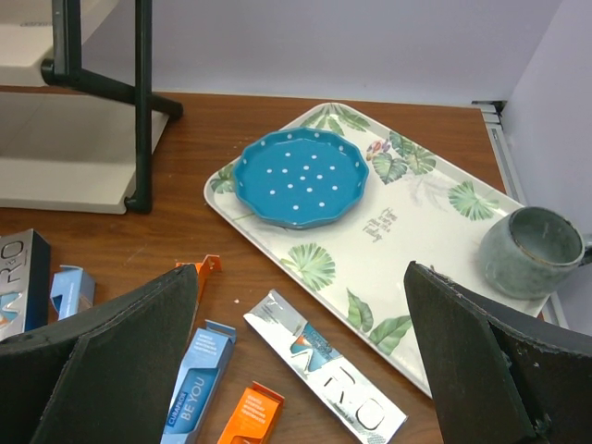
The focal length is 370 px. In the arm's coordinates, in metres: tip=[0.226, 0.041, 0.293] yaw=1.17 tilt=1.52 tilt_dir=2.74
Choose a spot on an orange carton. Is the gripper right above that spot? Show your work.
Orange carton: pixel (252, 423)
Spot straight below the gripper: (306, 408)
Error right in the image ~ -0.051 m
Error up in the image ~ -0.019 m
Image right, in the arm's axes = (cos(yaw), sin(yaw)) = (cos(1.17), sin(1.17)) = (0.390, 0.921)
Image up, in the arm's axes = (-sin(yaw), cos(yaw)) = (-0.921, 0.390)
Move = error right * image right + error up * image up = -0.051 * (0.390, 0.921) + (-0.019) * (-0.921, 0.390) = (-0.002, -0.054) m
Target = tip + move = (0.226, 0.041) + (-0.002, -0.054) = (0.224, -0.013) m
Distance to move = sqrt((-0.002)**2 + (-0.054)**2) = 0.054 m
Lined up (within 0.02 m)? 0.054 >= 0.02, so no
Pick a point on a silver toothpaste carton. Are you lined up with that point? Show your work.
Silver toothpaste carton: pixel (361, 406)
Spot straight below the gripper: (306, 408)
Error right in the image ~ 0.052 m
Error up in the image ~ -0.006 m
Image right, in the arm's axes = (cos(yaw), sin(yaw)) = (cos(1.17), sin(1.17)) = (0.390, 0.921)
Image up, in the arm's axes = (-sin(yaw), cos(yaw)) = (-0.921, 0.390)
Move = error right * image right + error up * image up = 0.052 * (0.390, 0.921) + (-0.006) * (-0.921, 0.390) = (0.026, 0.046) m
Target = tip + move = (0.226, 0.041) + (0.026, 0.046) = (0.252, 0.087) m
Distance to move = sqrt(0.026**2 + 0.046**2) = 0.053 m
Lined up (within 0.02 m)? 0.053 >= 0.02, so no
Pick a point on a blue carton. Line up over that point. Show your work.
Blue carton: pixel (72, 287)
Spot straight below the gripper: (306, 408)
Error right in the image ~ -0.269 m
Error up in the image ~ 0.120 m
Image right, in the arm's axes = (cos(yaw), sin(yaw)) = (cos(1.17), sin(1.17)) = (0.390, 0.921)
Image up, in the arm's axes = (-sin(yaw), cos(yaw)) = (-0.921, 0.390)
Move = error right * image right + error up * image up = -0.269 * (0.390, 0.921) + 0.120 * (-0.921, 0.390) = (-0.215, -0.201) m
Target = tip + move = (0.226, 0.041) + (-0.215, -0.201) = (0.011, -0.160) m
Distance to move = sqrt((-0.215)**2 + (-0.201)**2) = 0.294 m
Lined up to begin with (within 0.02 m)? 0.294 >= 0.02, so no
